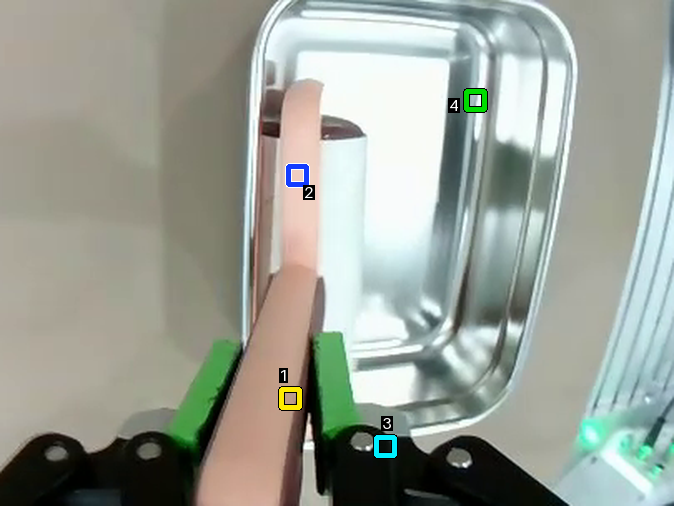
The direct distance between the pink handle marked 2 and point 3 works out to 10.0 cm.
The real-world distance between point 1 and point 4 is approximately 18.7 cm.
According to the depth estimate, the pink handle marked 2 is 18.3 cm from the camera.
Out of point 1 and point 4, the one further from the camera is point 4.
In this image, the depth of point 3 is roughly 10.5 cm.
